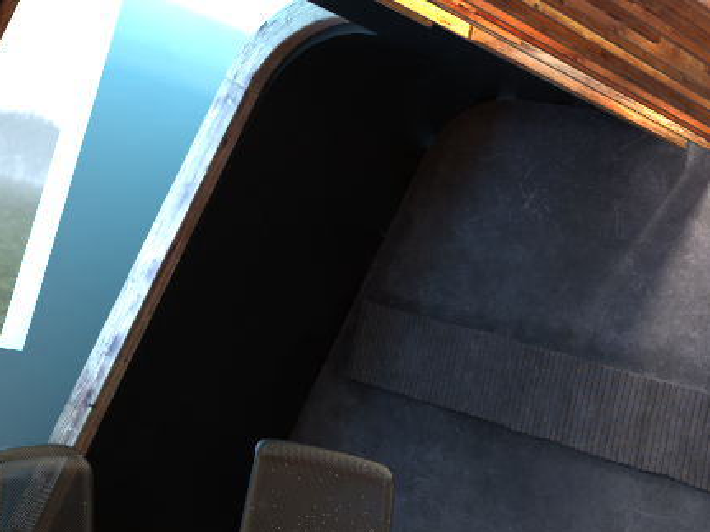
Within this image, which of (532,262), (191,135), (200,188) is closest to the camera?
(200,188)

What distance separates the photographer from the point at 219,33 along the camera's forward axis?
8.87m

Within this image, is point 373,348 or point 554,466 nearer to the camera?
point 554,466

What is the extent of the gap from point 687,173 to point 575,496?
1.76 m

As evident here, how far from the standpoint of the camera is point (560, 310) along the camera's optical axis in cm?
806

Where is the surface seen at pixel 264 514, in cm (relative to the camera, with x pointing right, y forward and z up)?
(-33, 559, -88)

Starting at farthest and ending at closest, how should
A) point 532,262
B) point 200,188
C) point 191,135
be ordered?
point 191,135 > point 532,262 > point 200,188

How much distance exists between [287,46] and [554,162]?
5.80 feet

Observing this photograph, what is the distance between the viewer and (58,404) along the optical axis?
8.48 meters

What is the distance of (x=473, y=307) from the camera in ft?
27.5

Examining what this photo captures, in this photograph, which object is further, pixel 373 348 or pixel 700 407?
pixel 373 348

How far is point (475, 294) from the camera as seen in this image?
27.5 feet

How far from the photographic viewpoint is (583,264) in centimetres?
801

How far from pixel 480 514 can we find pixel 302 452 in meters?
2.69

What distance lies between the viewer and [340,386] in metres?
8.84

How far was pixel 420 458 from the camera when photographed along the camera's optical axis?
845cm

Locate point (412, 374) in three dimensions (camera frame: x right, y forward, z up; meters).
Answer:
(0.33, 8.54, -0.59)

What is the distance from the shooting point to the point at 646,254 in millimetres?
7806

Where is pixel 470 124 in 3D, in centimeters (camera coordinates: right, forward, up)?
(68, 857, 82)

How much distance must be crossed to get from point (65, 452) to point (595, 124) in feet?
14.8

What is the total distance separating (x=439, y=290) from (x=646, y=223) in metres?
1.33

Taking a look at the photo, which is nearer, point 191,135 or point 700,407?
point 700,407

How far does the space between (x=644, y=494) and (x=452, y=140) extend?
2.26 metres
